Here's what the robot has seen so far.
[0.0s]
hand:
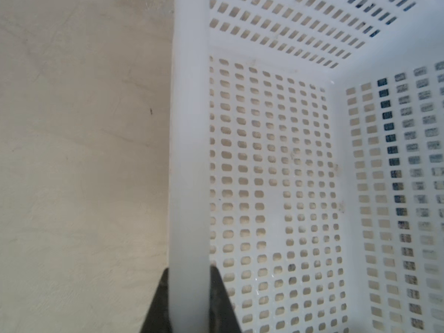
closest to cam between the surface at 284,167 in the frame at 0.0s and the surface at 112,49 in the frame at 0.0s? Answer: The surface at 112,49 in the frame at 0.0s.
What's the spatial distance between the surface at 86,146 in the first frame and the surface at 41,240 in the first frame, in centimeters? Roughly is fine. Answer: ~7 cm.
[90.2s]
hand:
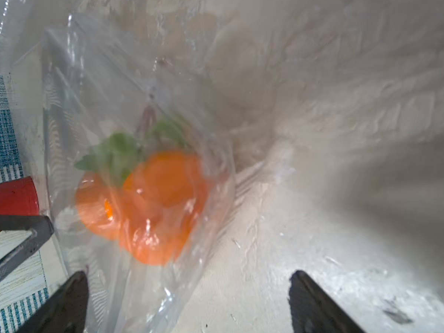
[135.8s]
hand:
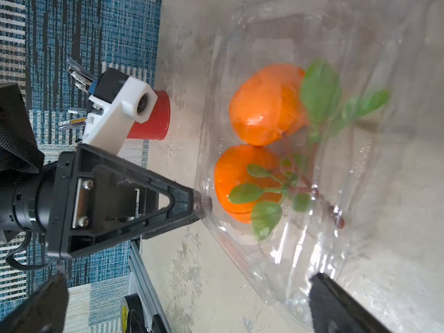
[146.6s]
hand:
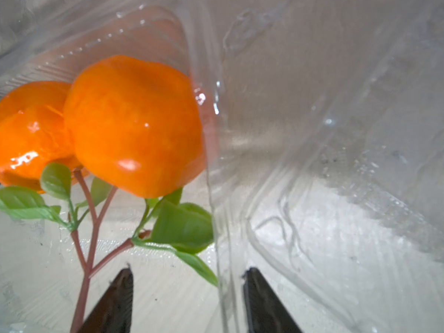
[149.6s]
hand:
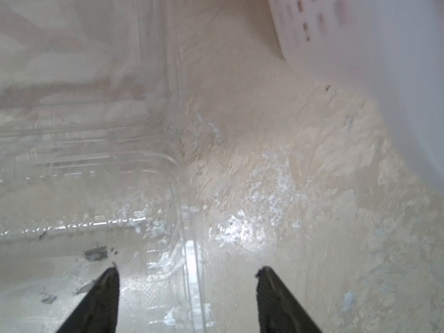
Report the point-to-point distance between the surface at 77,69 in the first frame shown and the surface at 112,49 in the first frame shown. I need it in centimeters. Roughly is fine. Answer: ~3 cm.
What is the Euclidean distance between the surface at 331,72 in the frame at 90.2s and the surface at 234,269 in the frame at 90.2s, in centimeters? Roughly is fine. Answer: ~12 cm.
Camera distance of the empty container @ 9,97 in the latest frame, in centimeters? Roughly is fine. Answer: ~12 cm.
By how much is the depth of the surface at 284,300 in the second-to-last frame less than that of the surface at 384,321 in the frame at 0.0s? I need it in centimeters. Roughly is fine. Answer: 10 cm.
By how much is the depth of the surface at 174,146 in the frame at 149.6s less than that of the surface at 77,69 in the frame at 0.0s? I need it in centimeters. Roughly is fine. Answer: 3 cm.
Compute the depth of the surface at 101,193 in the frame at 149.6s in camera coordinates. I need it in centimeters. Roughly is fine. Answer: ~14 cm.
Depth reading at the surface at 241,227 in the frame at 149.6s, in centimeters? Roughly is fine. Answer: ~17 cm.
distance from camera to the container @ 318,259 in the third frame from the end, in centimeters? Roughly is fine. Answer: ~22 cm.
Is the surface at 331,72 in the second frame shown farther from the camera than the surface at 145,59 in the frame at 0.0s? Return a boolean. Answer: False
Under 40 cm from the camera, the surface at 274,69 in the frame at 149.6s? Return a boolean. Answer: True
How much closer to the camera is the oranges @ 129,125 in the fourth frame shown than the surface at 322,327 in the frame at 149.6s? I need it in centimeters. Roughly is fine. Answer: 11 cm.
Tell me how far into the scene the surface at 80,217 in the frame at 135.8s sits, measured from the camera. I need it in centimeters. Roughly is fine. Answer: ~15 cm.
